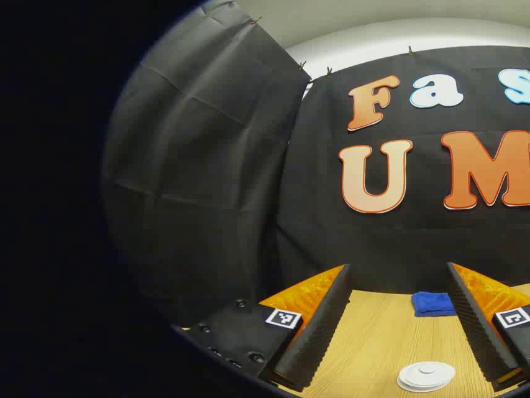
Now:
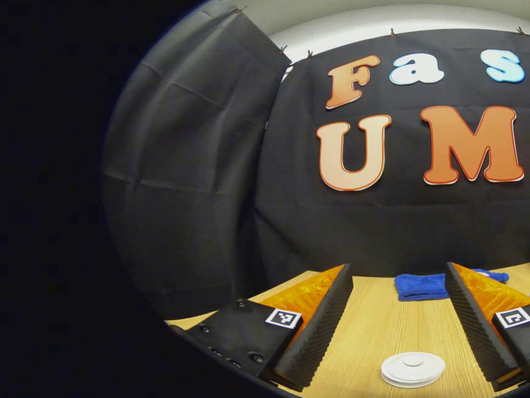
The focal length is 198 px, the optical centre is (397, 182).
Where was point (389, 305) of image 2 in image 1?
[406, 319]
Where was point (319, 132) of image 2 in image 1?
[341, 154]
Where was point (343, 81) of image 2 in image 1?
[364, 103]
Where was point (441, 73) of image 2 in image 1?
[460, 96]
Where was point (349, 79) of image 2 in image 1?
[370, 100]
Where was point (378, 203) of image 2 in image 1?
[399, 226]
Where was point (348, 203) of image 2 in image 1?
[370, 224]
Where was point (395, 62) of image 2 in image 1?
[415, 83]
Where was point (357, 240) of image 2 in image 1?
[378, 260]
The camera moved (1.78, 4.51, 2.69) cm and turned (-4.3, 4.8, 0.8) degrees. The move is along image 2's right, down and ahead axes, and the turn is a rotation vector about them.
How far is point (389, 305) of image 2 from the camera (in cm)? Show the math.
In image 1: (406, 319)
Lens distortion: too large to triangulate
Estimated depth ≈ 47.3 cm
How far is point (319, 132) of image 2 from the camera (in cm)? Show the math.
In image 1: (341, 154)
Lens distortion: too large to triangulate
Estimated depth ≈ 80.6 cm
